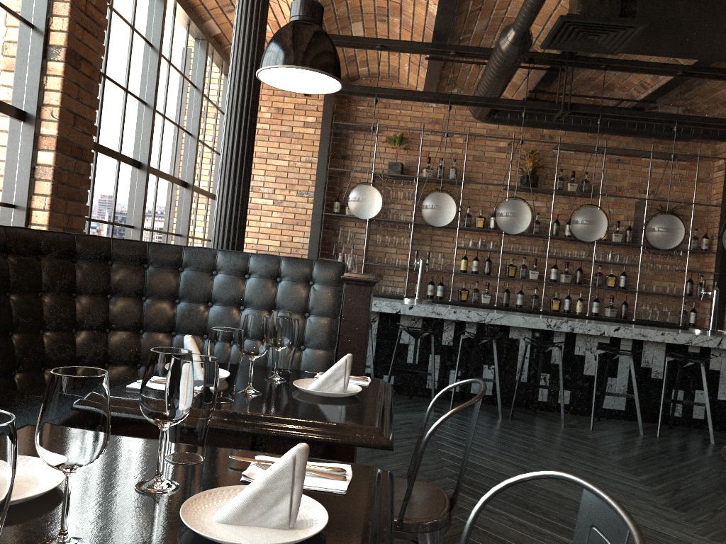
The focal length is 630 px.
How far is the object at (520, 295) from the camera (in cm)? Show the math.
Endpoints: (521, 285), (519, 308)
Physical size: about 29.3 cm
Size in pixels = sqrt((521 - 519)^2 + (308 - 285)^2) = 23 px
Distance = focal length * physical size / size in pixels = 630 * 29.3 / 23 = 802.6 cm
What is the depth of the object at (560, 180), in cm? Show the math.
Endpoints: (561, 169), (559, 190)
Physical size: about 26.8 cm
Size in pixels = sqrt((561 - 559)^2 + (190 - 169)^2) = 21 px
Distance = focal length * physical size / size in pixels = 630 * 26.8 / 21 = 804.0 cm
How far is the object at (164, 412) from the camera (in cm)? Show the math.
Endpoints: (172, 346), (153, 494)
Physical size: about 26.3 cm
Size in pixels = sqrt((172 - 153)^2 + (494 - 346)^2) = 149 px
Distance = focal length * physical size / size in pixels = 630 * 26.3 / 149 = 111.2 cm
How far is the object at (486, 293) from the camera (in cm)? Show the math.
Endpoints: (487, 283), (487, 304)
Physical size: about 27.6 cm
Size in pixels = 304 - 283 = 21 px
Distance = focal length * physical size / size in pixels = 630 * 27.6 / 21 = 828.0 cm
